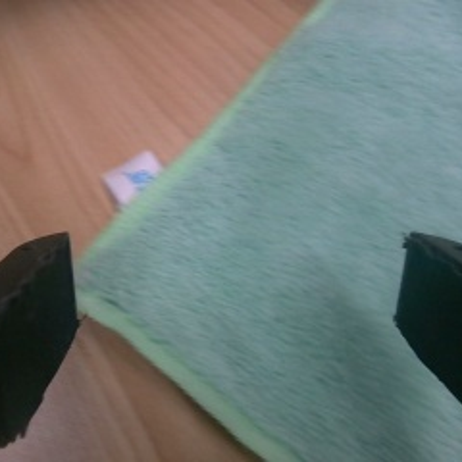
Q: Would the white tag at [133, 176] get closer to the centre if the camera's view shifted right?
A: no
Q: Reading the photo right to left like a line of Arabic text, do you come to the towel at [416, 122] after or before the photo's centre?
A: before
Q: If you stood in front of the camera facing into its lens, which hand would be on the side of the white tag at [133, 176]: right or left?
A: right
